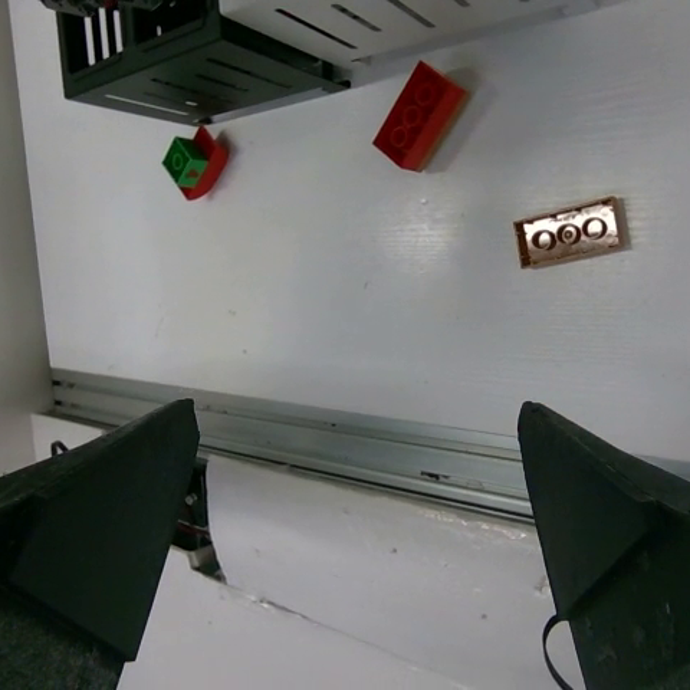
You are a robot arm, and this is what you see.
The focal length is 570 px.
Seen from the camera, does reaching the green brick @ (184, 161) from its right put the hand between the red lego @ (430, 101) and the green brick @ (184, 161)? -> yes
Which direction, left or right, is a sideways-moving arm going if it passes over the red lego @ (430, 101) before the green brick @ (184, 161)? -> left
